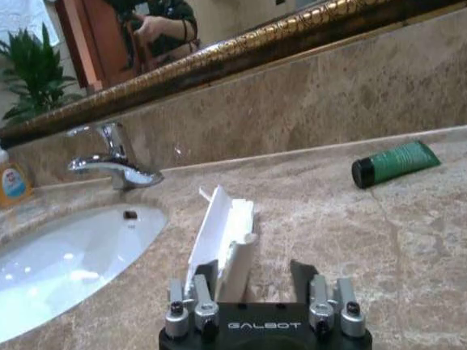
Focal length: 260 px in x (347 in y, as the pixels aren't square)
- The green tube length?
- 0.098 meters
- How far from the camera would you say the chrome faucet is?
- 0.561 meters
